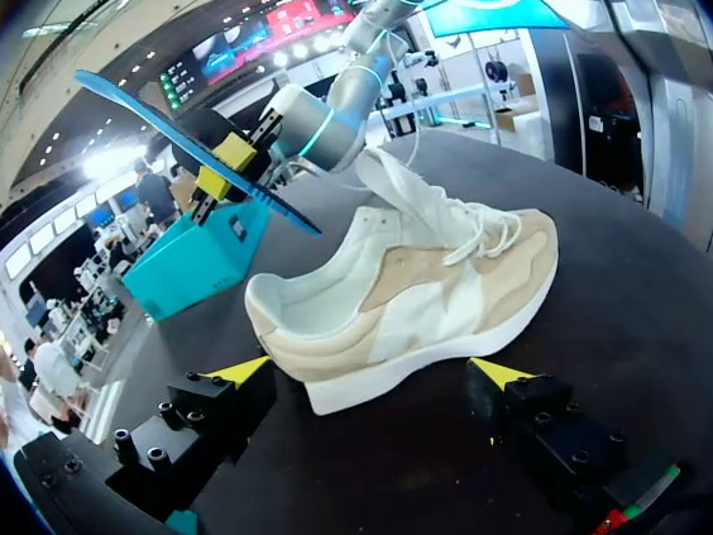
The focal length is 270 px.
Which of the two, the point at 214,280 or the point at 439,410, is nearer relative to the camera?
the point at 439,410

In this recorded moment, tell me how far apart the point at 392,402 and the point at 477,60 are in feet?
5.355

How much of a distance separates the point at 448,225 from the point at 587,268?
0.188 m

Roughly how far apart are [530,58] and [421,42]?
3.827m

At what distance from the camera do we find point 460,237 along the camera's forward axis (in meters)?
0.168

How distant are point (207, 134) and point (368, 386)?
0.929 feet

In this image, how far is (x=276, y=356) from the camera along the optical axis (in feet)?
0.592

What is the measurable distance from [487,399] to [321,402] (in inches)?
6.23

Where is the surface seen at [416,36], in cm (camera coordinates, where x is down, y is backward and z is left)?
(-450.2, -365.3, -109.2)

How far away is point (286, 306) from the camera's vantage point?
203 millimetres

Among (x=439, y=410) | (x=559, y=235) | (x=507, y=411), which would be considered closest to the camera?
(x=507, y=411)

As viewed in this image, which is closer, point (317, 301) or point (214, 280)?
point (317, 301)

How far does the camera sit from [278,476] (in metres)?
0.170

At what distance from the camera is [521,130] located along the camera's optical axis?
1493 millimetres

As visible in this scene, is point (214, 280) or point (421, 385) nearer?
point (421, 385)

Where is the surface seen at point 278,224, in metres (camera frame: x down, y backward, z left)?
(-0.109, -0.658, 0.199)

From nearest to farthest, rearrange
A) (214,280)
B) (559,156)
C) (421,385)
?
(421,385)
(214,280)
(559,156)

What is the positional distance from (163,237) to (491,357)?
820 millimetres

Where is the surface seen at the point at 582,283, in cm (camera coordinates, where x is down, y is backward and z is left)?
(1.8, -19.4, -22.1)

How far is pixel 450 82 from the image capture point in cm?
386.4

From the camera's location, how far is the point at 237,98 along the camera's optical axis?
5.152 metres

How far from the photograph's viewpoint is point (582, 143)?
4.025ft

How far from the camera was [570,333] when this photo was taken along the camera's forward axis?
0.168 metres
